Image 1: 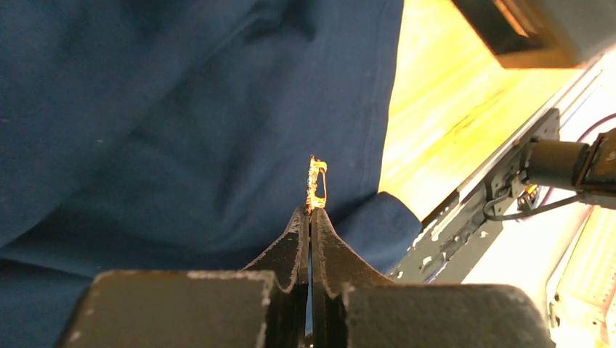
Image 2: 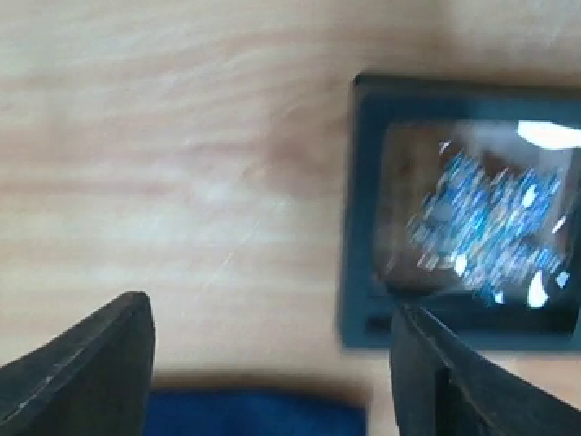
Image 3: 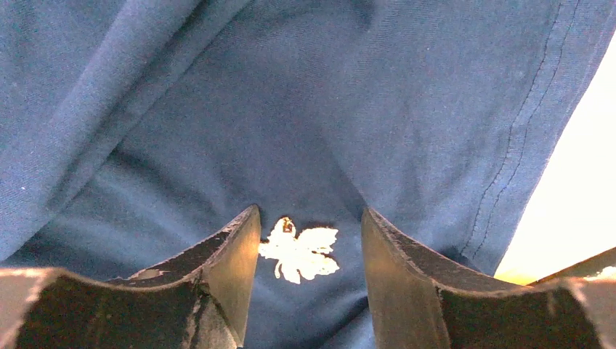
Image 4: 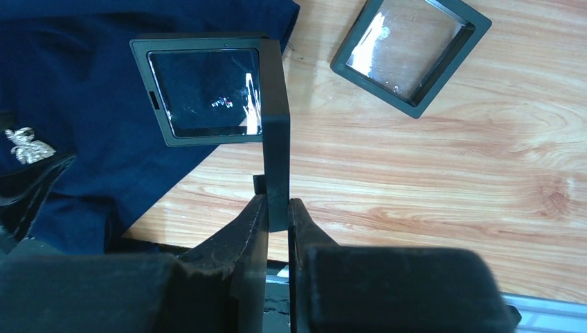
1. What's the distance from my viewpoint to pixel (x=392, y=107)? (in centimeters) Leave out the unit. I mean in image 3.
12.7
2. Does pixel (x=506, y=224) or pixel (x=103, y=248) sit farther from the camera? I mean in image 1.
pixel (x=506, y=224)
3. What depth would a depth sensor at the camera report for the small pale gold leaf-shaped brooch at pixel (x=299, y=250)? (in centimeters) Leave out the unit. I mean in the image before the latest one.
15.4
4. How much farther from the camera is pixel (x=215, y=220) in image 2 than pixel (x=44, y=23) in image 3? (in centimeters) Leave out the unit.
10.5
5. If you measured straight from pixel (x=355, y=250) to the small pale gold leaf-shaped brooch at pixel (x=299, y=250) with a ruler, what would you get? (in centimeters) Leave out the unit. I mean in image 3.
2.7
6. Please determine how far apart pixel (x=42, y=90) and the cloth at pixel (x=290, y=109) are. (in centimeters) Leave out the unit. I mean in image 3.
8.7
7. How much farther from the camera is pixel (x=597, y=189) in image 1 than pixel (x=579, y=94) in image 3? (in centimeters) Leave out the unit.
22.0
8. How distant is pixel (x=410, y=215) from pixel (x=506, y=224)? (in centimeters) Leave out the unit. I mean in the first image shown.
26.5
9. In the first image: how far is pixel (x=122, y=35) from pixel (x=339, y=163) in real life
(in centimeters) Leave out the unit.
15.7
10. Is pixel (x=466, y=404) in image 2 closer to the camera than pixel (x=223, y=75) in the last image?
Yes.
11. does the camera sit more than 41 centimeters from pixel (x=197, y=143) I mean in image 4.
No.
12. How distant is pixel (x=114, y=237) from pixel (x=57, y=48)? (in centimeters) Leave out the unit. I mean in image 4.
17.3
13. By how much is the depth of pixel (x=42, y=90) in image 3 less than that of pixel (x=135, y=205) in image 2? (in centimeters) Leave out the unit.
10.1
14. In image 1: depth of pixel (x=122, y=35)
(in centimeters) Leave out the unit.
14.5
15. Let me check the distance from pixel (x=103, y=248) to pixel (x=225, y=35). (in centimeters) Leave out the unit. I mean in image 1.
12.8
